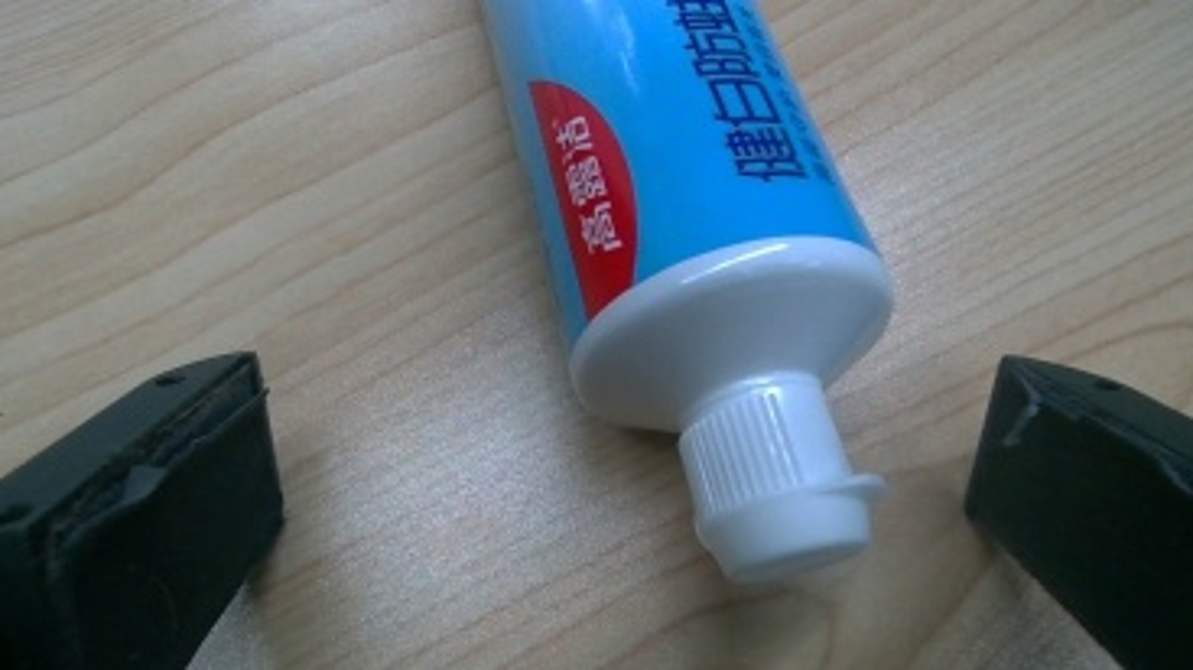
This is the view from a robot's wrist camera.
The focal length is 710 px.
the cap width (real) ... 1.6 centimeters
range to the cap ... 6.9 centimeters
